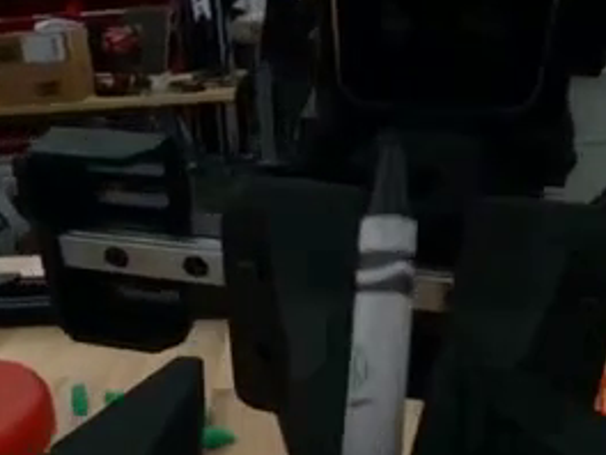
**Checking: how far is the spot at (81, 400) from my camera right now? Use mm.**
500 mm

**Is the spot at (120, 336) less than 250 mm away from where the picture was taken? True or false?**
true

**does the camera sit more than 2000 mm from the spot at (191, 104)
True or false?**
true

